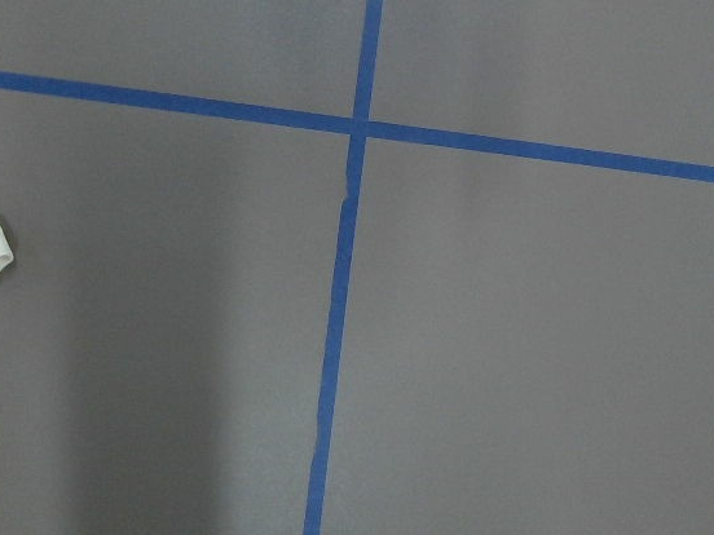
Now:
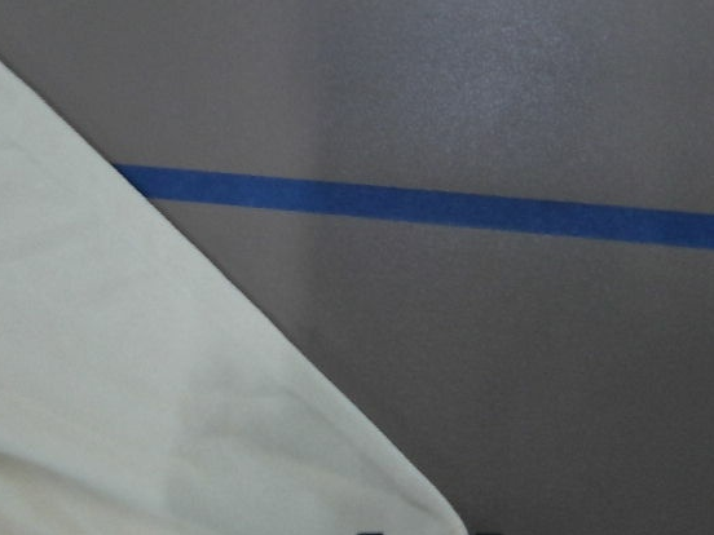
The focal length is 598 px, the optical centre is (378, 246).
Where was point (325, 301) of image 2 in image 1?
out of view
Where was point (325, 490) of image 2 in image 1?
out of view
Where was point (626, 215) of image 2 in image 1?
[86, 86]
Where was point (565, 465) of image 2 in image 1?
[51, 203]
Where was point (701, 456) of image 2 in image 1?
[113, 198]
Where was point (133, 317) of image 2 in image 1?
out of view
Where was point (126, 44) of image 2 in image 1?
out of view
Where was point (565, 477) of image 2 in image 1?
[51, 208]
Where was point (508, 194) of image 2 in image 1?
[28, 73]
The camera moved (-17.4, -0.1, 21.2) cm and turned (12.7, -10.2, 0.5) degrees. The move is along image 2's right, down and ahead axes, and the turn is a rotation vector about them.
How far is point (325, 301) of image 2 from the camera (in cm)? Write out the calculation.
Same point in image 1: out of view, so can't triangulate
Estimated depth ≈ 17.1 cm
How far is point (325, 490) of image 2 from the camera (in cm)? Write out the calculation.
Same point in image 1: out of view, so can't triangulate
Estimated depth ≈ 16.1 cm
